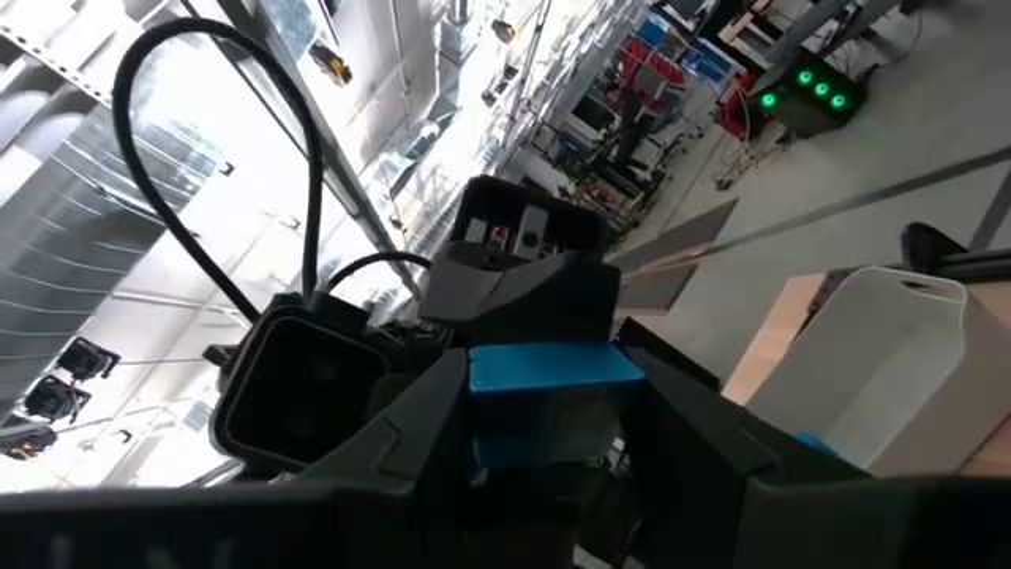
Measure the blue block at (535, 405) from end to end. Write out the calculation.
Physical span ~ 2.7 cm
Edges: (473, 405), (624, 405)
Span in pixels = 624 - 473 = 151 px
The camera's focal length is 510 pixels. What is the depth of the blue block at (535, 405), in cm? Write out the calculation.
Distance = focal length * physical span / span in pixels = 510 * 2.7 / 151 = 9.1 cm
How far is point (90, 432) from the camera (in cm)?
336.6
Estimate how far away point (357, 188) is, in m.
3.651
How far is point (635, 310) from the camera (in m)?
3.965
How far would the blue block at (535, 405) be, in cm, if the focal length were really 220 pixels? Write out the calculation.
Distance = focal length * physical span / span in pixels = 220 * 2.7 / 151 = 3.9 cm
